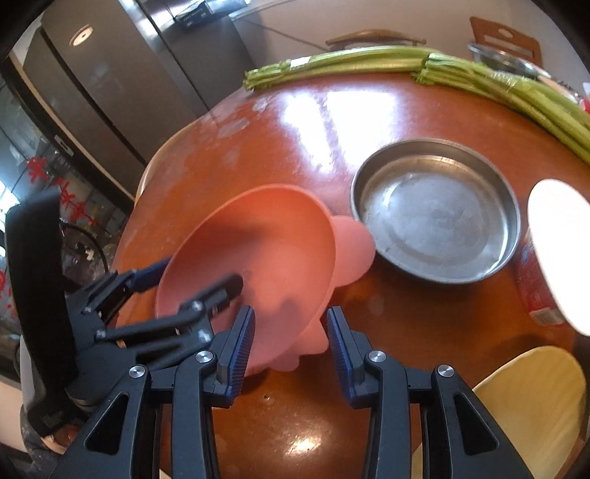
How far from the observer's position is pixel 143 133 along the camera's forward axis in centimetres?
78.6

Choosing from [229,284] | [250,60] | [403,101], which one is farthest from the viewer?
[250,60]

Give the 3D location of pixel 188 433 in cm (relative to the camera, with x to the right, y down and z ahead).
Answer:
(-2.7, 4.9, 3.8)

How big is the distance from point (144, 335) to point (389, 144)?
0.230 m

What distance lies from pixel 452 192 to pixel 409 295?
10.0 centimetres

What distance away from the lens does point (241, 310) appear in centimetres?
10.7

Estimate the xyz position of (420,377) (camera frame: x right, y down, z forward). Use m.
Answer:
(0.046, 0.049, 0.064)

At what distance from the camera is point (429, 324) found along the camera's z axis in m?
0.121

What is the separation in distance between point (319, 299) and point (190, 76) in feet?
2.960

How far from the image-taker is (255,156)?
0.904 ft

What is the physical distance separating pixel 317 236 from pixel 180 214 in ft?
0.624

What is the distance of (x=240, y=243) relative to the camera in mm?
192

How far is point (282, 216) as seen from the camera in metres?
0.182

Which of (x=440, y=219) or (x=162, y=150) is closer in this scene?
(x=440, y=219)

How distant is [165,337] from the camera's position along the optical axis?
0.102 meters

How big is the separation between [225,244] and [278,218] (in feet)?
0.170

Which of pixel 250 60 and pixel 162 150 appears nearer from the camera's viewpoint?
pixel 162 150

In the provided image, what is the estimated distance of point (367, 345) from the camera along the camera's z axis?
0.082 metres

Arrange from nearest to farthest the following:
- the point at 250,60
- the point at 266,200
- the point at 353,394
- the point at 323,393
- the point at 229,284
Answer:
the point at 353,394 → the point at 323,393 → the point at 229,284 → the point at 266,200 → the point at 250,60

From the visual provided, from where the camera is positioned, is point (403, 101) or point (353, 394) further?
point (403, 101)

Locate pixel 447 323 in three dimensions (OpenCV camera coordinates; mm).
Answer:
(97, 52, 116)

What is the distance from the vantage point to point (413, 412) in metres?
0.094

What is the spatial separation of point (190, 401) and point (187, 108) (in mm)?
892
